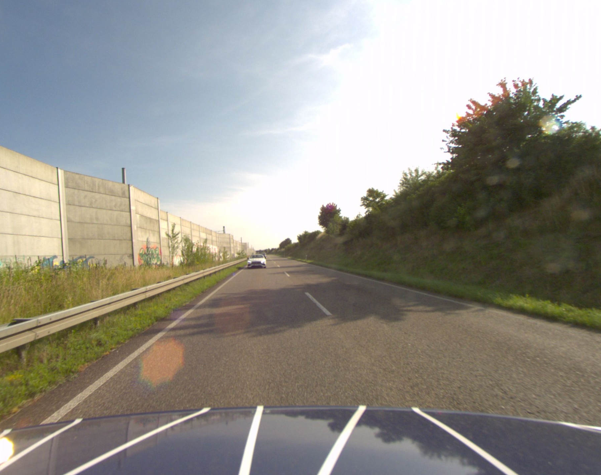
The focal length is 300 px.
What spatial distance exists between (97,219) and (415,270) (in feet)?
66.5

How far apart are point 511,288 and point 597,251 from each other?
93.3 inches

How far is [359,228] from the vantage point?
132ft

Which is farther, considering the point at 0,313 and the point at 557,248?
the point at 557,248

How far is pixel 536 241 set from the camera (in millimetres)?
13352

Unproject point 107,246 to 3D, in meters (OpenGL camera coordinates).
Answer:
(-12.73, -0.59, -18.26)

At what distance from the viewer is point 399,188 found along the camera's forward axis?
3347 centimetres

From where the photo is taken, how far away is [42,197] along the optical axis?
562 inches

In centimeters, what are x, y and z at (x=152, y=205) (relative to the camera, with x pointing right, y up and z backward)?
(-1261, 267, -2426)

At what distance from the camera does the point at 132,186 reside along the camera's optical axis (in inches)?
812

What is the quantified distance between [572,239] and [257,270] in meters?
20.1

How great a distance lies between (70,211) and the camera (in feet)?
53.1

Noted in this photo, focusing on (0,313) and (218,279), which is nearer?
(0,313)

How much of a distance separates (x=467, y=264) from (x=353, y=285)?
549cm

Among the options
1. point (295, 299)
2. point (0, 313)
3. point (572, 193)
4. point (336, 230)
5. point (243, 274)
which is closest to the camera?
point (0, 313)

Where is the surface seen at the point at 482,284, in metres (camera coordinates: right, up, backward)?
(6.85, -1.88, -12.64)

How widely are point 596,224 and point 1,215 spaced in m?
23.2

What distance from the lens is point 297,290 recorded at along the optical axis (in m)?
13.2

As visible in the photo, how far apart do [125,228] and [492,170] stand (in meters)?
23.2

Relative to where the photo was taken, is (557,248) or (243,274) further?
(243,274)

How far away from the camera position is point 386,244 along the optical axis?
29084 mm

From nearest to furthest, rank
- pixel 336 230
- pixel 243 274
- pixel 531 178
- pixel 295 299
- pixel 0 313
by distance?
1. pixel 0 313
2. pixel 295 299
3. pixel 531 178
4. pixel 243 274
5. pixel 336 230

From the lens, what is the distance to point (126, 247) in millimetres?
19659
